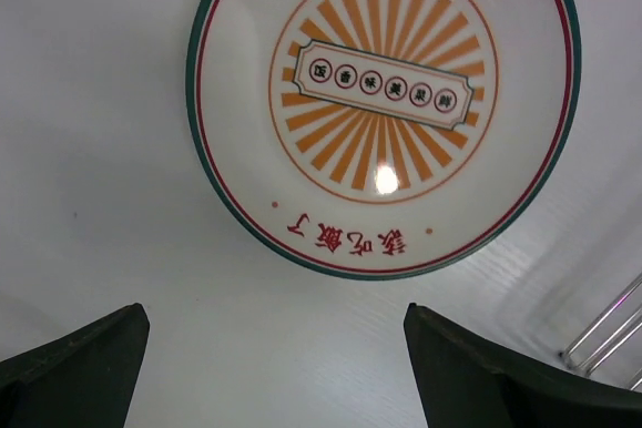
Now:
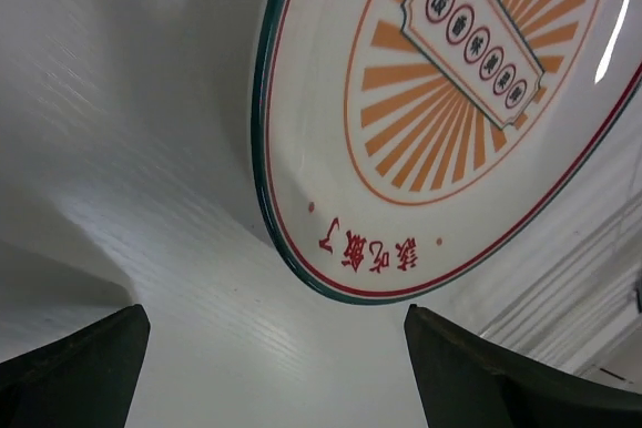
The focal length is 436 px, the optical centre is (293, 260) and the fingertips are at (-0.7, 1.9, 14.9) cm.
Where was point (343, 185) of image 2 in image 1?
[303, 191]
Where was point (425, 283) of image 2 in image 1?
[419, 264]
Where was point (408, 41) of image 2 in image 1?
[309, 97]
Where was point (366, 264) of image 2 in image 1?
[345, 248]
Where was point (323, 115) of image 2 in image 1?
[269, 151]
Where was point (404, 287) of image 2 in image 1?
[392, 268]
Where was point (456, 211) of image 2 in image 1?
[441, 204]
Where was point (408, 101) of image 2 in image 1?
[330, 130]
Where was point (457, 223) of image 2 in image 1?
[444, 214]
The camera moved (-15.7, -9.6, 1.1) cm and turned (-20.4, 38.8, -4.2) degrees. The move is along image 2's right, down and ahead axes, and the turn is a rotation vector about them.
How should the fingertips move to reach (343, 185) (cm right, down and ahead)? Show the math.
Same point in image 1: (303, 191)
Lens distortion: small
With the camera's turn undone = (303, 191) rotated by (20.4, -38.8, 4.2) degrees = (-57, -53)
Disparity in x = -57 - 343 = -400 px
Pixels from centre = -57 - 293 = -350 px
Depth = (focal length · move right - pixels from centre · move ahead) / disparity = (436 · (-15.7) - (-350) · 1.1) / (-400) = (-6845.2 - (-385)) / (-400) = -6460.2 / (-400) = 16.2 cm
Right of the camera = (x - centre x) · depth / focal length = (343 - 293) · 16.2 / 436 = 1.9 cm
Down from the camera = (y - centre y) · depth / focal length = (185 - 260) · 16.2 / 436 = -2.8 cm
Offset = (right, down, depth) - fingertips = (1.9, -2.8, 16.2) - (-0.7, 1.9, 14.9) = (2.6, -4.7, 1.3) cm
If I closed now, would that point be between the fingertips? no
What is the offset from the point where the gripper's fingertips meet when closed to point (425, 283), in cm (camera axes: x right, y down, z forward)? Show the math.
Same point in image 1: (419, 264)
Lens distortion: small
With the camera's turn undone = (419, 264) rotated by (20.4, -38.8, 4.2) degrees = (112, 91)
Disparity in x = 112 - 425 = -313 px
Pixels from centre = 112 - 293 = -181 px
Depth = (focal length · move right - pixels from centre · move ahead) / disparity = (436 · (-15.7) - (-181) · 1.1) / (-313) = (-6845.2 - (-199.1)) / (-313) = -6646.1 / (-313) = 21.2 cm
Right of the camera = (x - centre x) · depth / focal length = (425 - 293) · 21.2 / 436 = 6.4 cm
Down from the camera = (y - centre y) · depth / focal length = (283 - 260) · 21.2 / 436 = 1.1 cm
Offset = (right, down, depth) - fingertips = (6.4, 1.1, 21.2) - (-0.7, 1.9, 14.9) = (7.1, -0.8, 6.3) cm
If I closed now, would that point be between the fingertips? no
